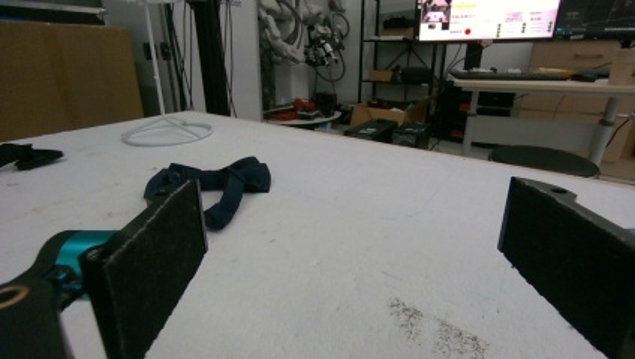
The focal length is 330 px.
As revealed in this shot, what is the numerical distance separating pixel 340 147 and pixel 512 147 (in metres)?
1.011

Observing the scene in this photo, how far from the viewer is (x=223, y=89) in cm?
148.1

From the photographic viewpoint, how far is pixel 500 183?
1.115ft

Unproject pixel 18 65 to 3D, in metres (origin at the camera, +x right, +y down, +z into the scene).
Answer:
(-1.417, -0.539, 1.534)

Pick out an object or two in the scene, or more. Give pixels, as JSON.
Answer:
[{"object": "bow tie", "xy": [214, 184]}]

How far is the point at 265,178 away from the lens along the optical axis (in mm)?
335

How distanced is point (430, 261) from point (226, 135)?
408 millimetres

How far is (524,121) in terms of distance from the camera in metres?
1.630

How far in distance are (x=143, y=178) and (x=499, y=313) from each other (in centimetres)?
35.2

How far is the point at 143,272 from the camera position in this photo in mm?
63

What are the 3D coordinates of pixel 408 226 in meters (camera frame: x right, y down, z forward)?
(0.072, 0.039, 0.262)

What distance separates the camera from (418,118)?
105.15 inches

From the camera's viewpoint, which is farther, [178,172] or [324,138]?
[324,138]

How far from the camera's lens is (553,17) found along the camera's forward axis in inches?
54.86

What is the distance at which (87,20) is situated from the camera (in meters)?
1.940

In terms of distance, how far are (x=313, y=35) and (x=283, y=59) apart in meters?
0.380

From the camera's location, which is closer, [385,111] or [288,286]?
[288,286]

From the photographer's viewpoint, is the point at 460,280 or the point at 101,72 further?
the point at 101,72
